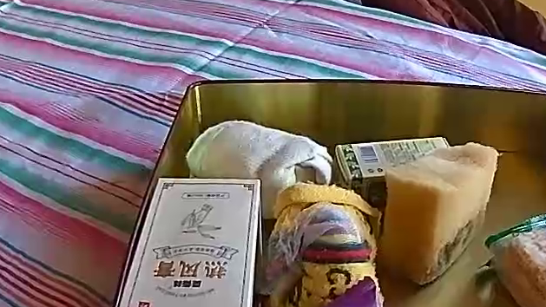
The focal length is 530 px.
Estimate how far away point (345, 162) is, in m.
0.30
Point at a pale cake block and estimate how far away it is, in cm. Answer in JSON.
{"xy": [439, 209], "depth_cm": 24.4}
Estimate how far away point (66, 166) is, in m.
0.34
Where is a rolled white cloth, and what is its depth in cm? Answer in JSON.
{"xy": [257, 153], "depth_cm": 28.9}
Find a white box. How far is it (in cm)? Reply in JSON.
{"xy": [192, 274], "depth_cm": 20.7}
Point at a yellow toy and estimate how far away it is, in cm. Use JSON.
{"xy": [322, 257], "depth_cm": 22.4}
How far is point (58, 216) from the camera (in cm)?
30.8
